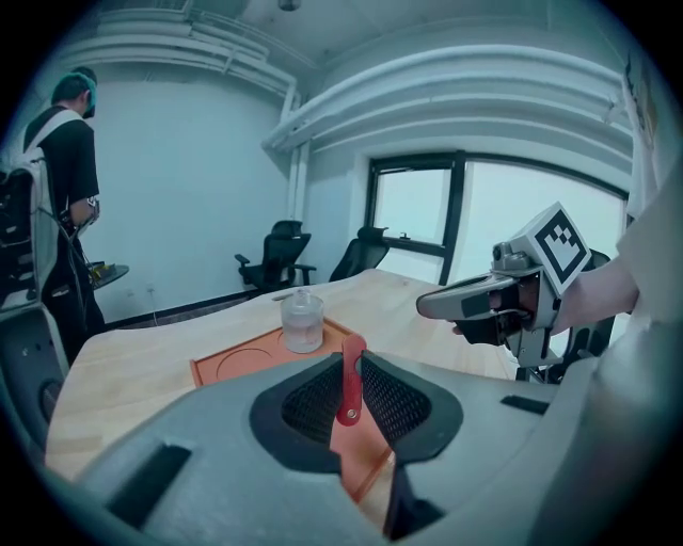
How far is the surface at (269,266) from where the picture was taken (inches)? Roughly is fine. Estimated at 56in.
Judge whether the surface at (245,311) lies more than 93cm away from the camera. No.
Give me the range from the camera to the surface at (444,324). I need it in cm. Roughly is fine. 46cm, roughly.
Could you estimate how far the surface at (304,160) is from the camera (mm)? The depth is 1614mm.
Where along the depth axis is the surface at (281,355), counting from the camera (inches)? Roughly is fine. 9in, roughly.
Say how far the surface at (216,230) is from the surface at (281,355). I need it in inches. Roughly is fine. About 77in apart.
